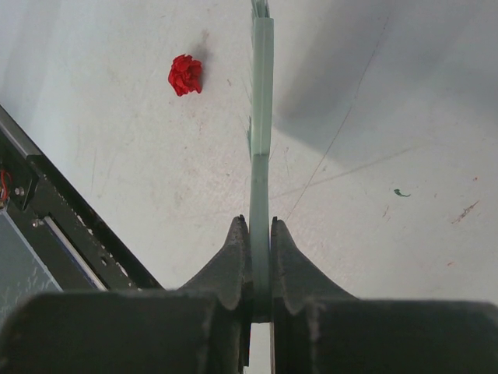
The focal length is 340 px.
- Could you tell me the width of the red scrap? Tell me briefly.
- About 3.3 cm.
- Say the depth of the red scrap. Answer in a sentence.
- That's 32.5 cm.
